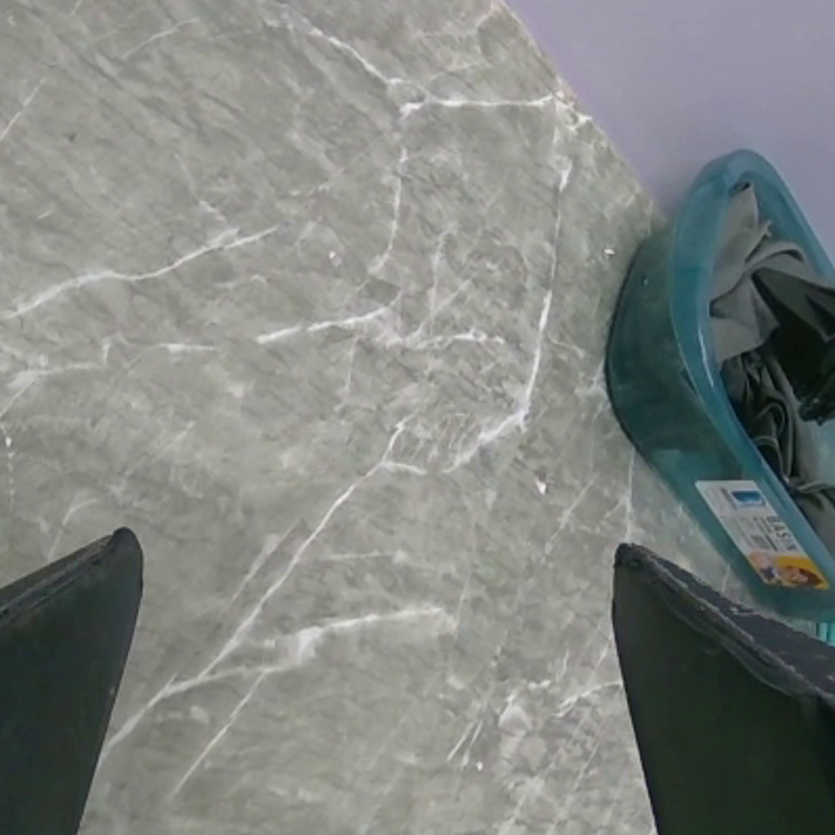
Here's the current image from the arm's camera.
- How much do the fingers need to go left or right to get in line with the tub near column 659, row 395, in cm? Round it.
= 16 to the right
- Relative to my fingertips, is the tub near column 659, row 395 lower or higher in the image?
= higher
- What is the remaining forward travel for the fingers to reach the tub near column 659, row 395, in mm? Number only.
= 273
